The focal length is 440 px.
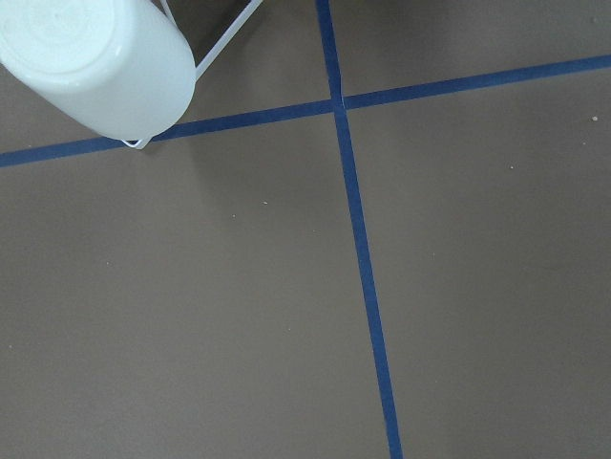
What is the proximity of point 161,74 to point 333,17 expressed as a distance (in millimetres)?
178

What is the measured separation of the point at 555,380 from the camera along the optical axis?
0.358 metres

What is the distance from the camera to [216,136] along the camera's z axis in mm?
332

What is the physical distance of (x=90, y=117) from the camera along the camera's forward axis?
0.203m

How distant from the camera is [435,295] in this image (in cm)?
34.8

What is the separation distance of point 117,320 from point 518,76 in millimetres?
359

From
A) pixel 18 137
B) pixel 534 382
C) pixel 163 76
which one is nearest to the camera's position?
pixel 163 76

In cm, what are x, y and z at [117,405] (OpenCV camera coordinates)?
(-14.5, 13.4, 34.1)

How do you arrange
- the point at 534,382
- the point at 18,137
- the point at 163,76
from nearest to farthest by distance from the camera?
the point at 163,76, the point at 18,137, the point at 534,382

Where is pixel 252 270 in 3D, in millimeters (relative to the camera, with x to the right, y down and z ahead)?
(-41, 29, 340)

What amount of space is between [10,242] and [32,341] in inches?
3.02

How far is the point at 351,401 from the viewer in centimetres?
35.0

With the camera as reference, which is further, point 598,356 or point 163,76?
point 598,356

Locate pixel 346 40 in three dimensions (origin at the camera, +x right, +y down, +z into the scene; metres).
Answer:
(0.030, -0.143, 0.333)

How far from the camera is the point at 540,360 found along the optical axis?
1.168ft

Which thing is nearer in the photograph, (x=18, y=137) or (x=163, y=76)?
(x=163, y=76)

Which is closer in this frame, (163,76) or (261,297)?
(163,76)

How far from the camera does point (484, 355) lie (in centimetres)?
35.3

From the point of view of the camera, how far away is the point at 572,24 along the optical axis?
340 millimetres

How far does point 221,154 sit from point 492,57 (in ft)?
0.719

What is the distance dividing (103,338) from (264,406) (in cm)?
13.4

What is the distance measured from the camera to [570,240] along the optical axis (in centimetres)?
35.1

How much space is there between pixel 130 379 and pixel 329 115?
0.252 m
